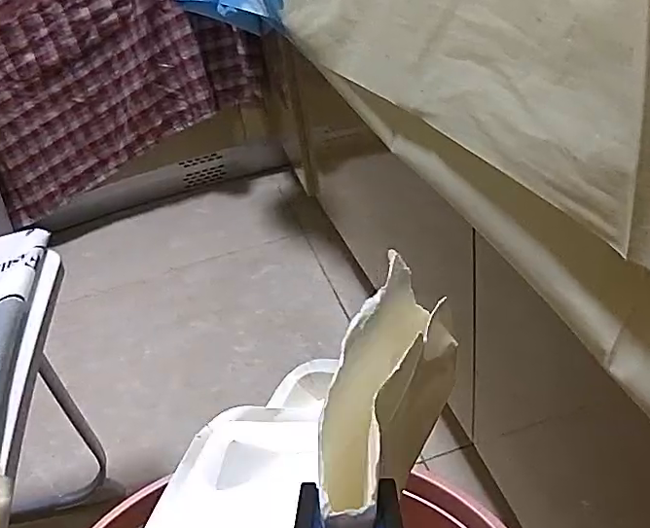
Judging by depth only, is the spot at pixel [494, 372] nearer to the viewer than the spot at pixel [184, 343]? (yes/no)
=> Yes
How far away from the viewer does the spot at pixel [577, 96] sit?
=> The spot at pixel [577, 96] sits about 15.3 cm away.
Looking at this photo, is the spot at pixel [87, 312] or the spot at pixel [551, 429] farther from where the picture was taken?
=> The spot at pixel [87, 312], it's more distant.
Who's farther from the camera here, the spot at pixel [596, 399] or the spot at pixel [310, 41]?
=> The spot at pixel [310, 41] is deeper.
what is distance between the spot at pixel [87, 312] and the spot at pixel [184, 343]
=> ~25.1 cm
how far is it the spot at pixel [551, 429] to the spot at pixel [310, 41]
=> 31.6 cm or so.
Checking: how far is the spot at pixel [494, 372] from the spot at pixel [577, 96]?
=> It's about 30.1 cm.
